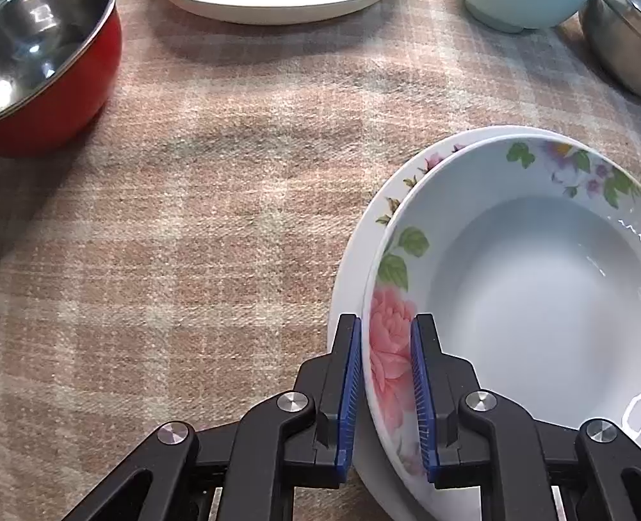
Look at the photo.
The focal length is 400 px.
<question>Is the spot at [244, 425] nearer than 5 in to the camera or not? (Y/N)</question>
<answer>Y.</answer>
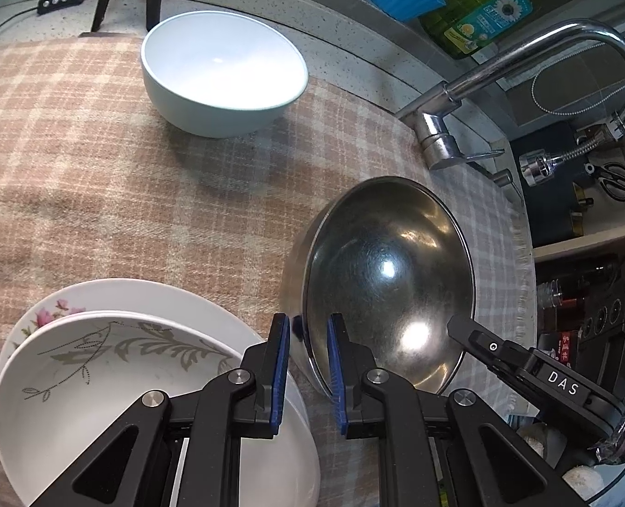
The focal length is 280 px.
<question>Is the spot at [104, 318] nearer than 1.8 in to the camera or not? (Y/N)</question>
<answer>N.</answer>
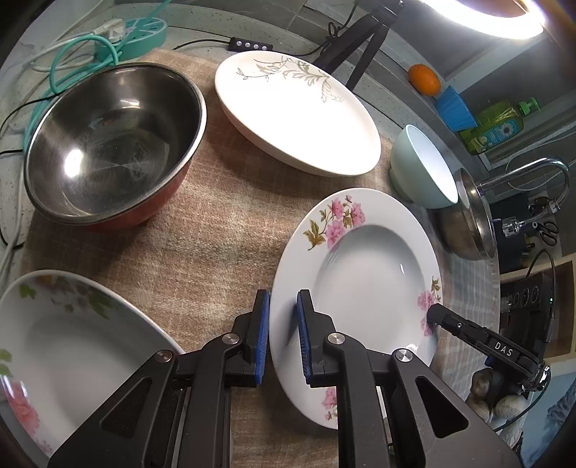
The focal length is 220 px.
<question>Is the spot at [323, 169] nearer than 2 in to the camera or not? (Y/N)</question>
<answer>N.</answer>
